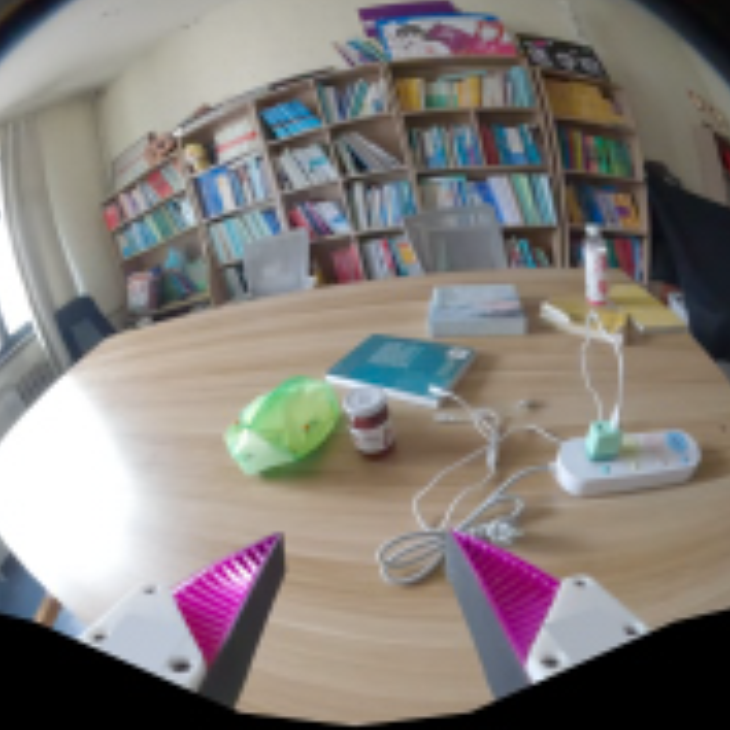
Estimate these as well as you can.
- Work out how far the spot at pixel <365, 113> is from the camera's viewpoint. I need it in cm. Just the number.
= 167.6
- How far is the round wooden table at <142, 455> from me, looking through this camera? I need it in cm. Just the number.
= 60.2
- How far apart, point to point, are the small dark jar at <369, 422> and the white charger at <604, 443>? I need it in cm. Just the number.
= 29.3
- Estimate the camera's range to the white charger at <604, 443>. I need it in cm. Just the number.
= 33.9
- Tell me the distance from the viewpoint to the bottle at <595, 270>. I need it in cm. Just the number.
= 68.3
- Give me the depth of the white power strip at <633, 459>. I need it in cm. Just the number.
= 33.9
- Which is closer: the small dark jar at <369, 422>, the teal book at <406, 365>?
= small dark jar
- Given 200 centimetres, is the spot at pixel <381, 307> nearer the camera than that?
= yes
